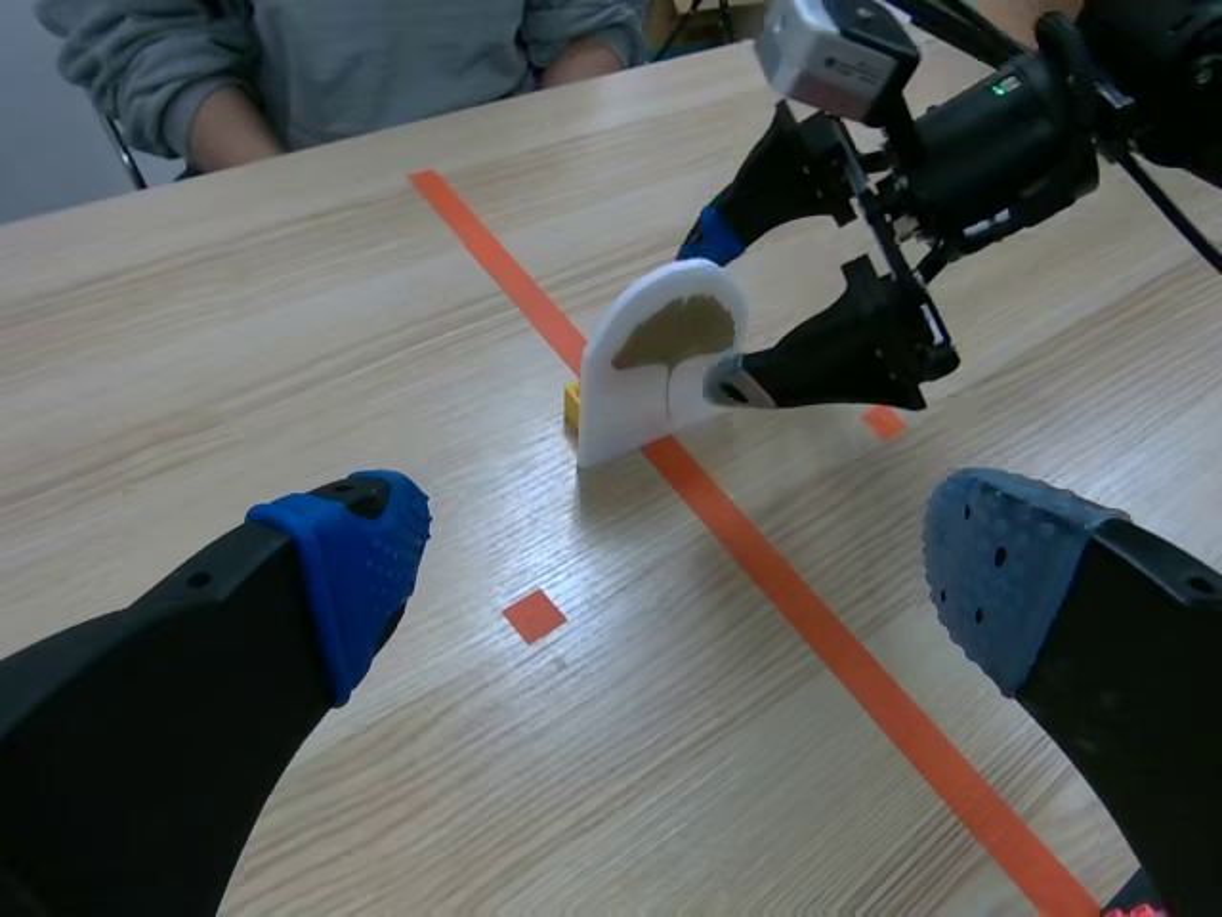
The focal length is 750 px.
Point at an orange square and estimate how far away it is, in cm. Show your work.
Location: (535, 616)
Edge pixels: (516, 629), (553, 602)
Size in the image = √((553 - 516)² + (629 - 602)²) = 46 px
Actual size ≈ 2.0 cm
Depth = focal length × actual size / size in the image = 750 × 2.0 / 46 = 32.6 cm
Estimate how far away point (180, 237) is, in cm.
45.7
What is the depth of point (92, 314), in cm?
41.2
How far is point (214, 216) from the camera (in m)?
0.47
